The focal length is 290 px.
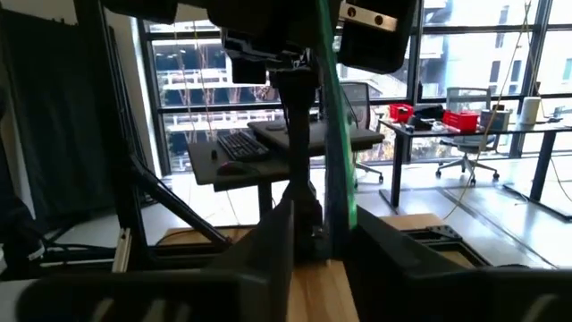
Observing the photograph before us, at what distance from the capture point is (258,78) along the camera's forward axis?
0.977ft

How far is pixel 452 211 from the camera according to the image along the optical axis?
9.193ft

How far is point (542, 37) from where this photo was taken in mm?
3632

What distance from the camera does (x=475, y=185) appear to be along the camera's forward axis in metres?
3.380

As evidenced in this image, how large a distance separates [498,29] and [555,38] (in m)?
0.748

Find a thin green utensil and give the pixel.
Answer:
[332,125]

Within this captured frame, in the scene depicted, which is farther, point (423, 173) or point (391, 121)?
point (423, 173)

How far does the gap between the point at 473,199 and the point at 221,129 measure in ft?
9.740

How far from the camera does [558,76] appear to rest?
12.319 ft

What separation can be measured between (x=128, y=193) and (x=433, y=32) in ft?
13.158

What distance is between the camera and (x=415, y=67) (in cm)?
362.2

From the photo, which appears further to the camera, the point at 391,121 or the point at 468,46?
the point at 468,46

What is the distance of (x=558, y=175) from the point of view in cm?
328.6

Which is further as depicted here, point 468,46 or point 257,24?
point 468,46

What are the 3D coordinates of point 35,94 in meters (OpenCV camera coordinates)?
(-2.180, -0.567, 2.448)

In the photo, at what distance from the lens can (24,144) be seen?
8.003ft

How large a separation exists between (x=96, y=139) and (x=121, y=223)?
2.752 metres

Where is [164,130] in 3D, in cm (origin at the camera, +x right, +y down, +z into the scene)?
(-158.1, -38.7, 362.7)
